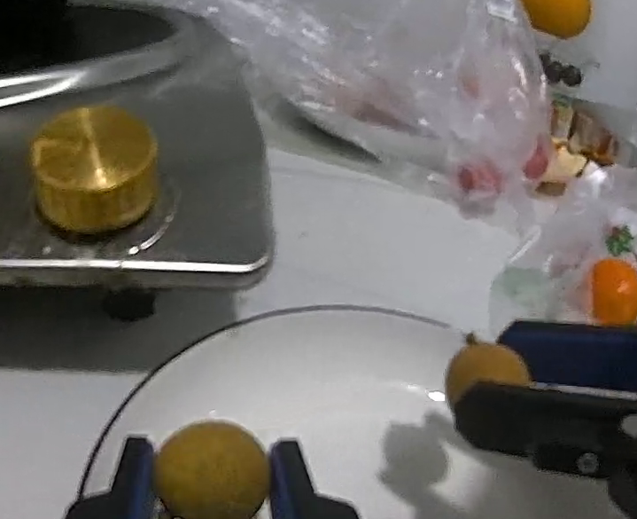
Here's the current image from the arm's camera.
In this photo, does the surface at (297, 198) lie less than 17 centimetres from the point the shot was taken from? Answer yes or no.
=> No.
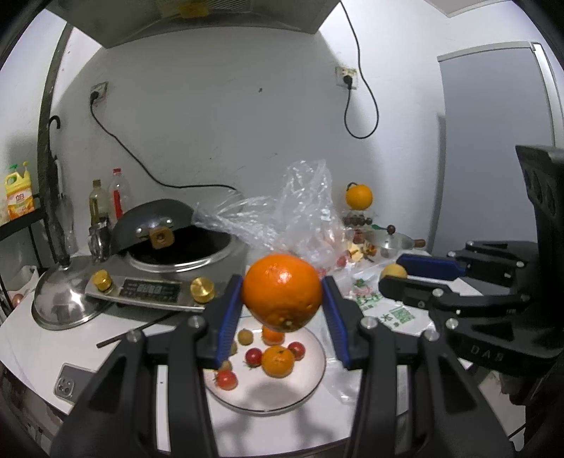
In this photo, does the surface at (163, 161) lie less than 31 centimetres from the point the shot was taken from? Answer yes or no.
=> No.
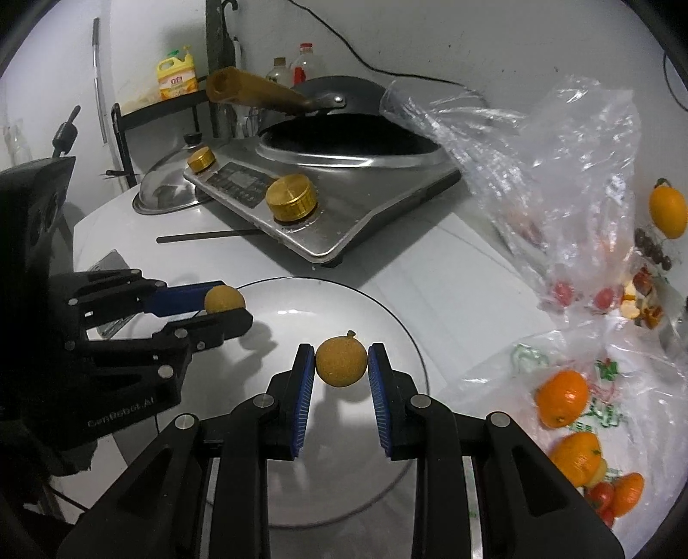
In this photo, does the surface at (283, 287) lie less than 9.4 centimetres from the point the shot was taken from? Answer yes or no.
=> No.
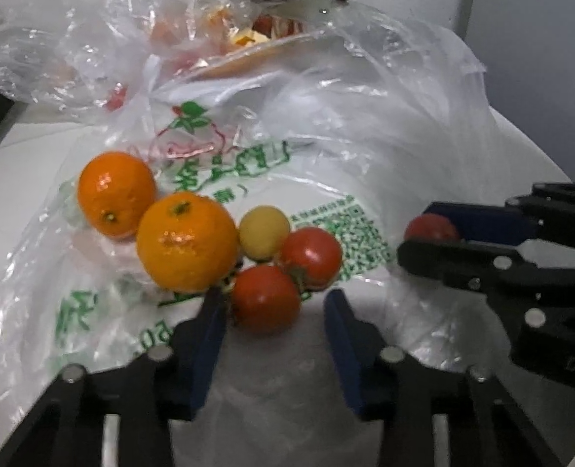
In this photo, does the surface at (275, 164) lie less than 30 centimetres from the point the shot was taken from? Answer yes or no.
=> Yes.
